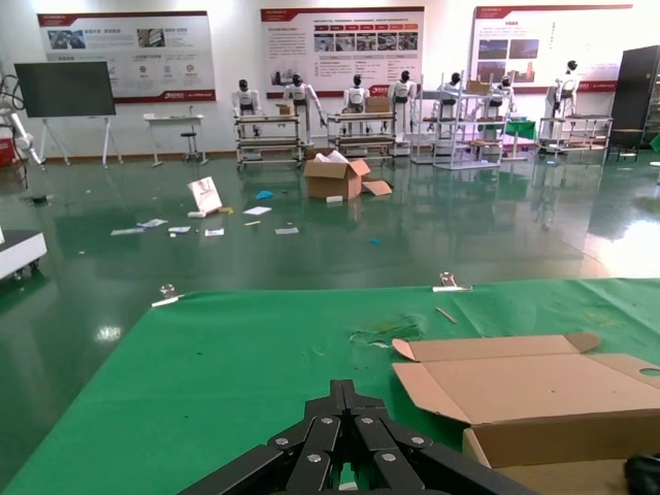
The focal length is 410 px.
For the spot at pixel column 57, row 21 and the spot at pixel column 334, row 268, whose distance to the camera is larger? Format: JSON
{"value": "spot at pixel column 57, row 21"}

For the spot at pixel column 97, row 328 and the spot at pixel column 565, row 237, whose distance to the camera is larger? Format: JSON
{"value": "spot at pixel column 565, row 237"}

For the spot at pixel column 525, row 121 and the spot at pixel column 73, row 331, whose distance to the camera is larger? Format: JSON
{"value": "spot at pixel column 525, row 121"}

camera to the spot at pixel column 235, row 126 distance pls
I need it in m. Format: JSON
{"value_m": 5.63}

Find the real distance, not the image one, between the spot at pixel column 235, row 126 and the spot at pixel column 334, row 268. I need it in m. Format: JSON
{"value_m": 3.67}

